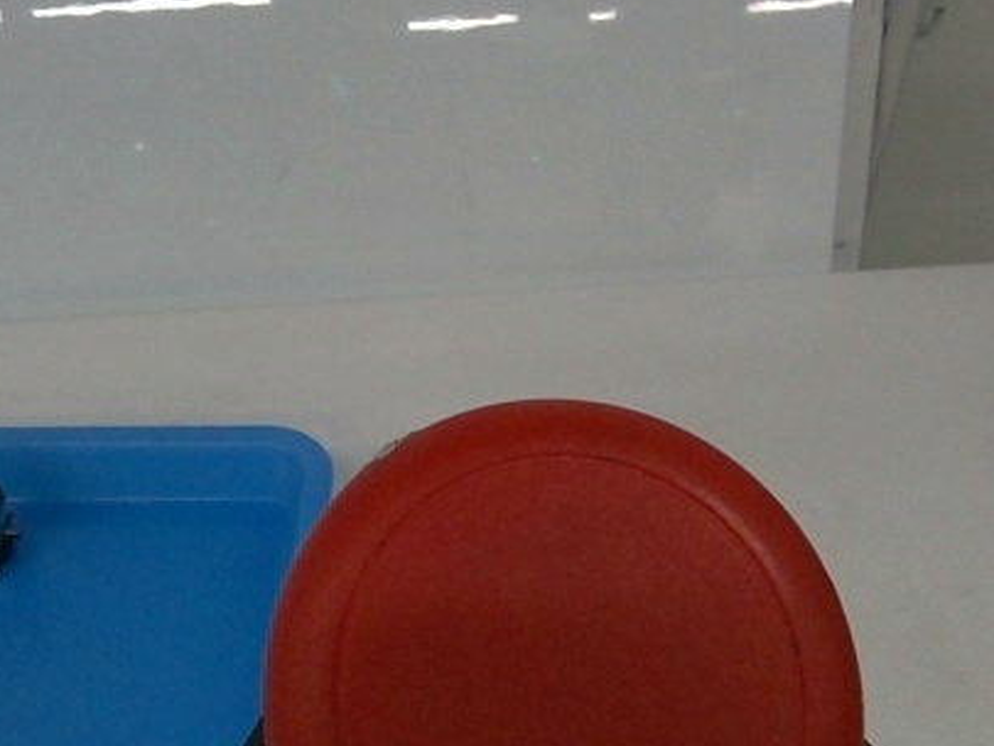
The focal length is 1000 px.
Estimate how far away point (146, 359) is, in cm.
58.0
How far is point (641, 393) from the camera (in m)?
0.55
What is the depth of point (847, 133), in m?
0.63
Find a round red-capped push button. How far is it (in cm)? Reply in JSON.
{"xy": [565, 698], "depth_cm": 6.3}
